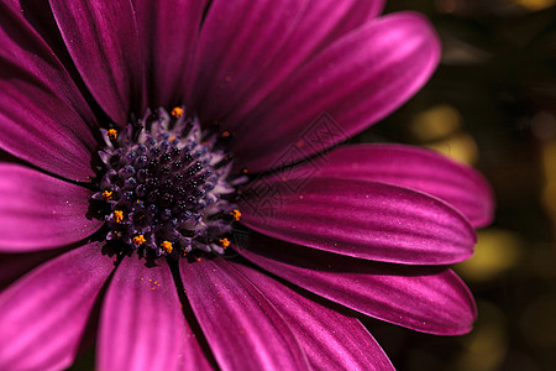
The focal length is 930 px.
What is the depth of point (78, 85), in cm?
7.8
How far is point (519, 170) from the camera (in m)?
0.103
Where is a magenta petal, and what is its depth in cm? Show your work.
Position in the image: (373, 286)
Endpoints: (240, 251), (475, 315)
Apparent size = √((475 - 240)² + (315 - 251)²) = 244 px
Physical size ≈ 2.1 cm
Distance from the camera = focal length · physical size / apparent size = 930 · 2.1 / 244 = 8.0 cm
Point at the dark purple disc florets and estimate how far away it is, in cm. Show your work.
Position in the image: (167, 186)
Endpoints: (129, 124), (205, 251)
Apparent size = √((205 - 129)² + (251 - 124)²) = 148 px
Physical size ≈ 1.3 cm
Distance from the camera = focal length · physical size / apparent size = 930 · 1.3 / 148 = 8.2 cm
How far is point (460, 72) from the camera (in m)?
0.099
